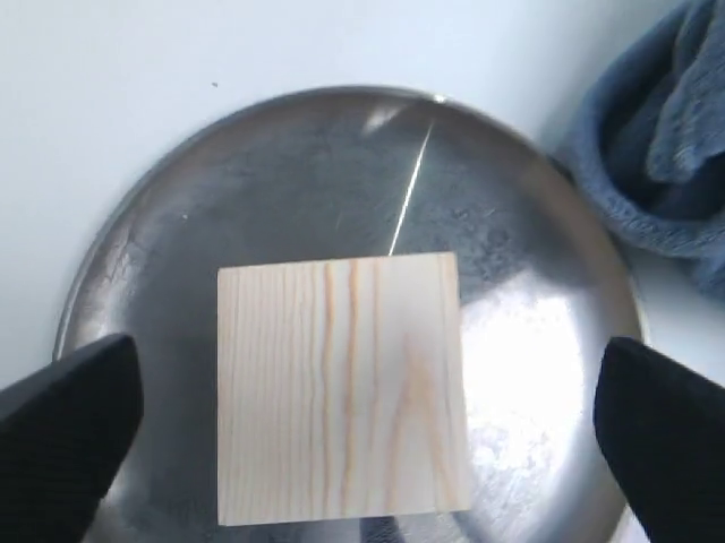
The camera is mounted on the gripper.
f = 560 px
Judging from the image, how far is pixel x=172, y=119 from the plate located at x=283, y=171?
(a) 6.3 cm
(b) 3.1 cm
a
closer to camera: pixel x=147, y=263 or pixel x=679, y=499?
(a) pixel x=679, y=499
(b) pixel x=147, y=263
a
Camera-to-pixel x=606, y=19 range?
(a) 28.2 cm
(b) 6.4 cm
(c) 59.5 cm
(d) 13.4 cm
a
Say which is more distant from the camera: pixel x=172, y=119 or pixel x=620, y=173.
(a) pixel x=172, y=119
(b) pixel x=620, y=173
a
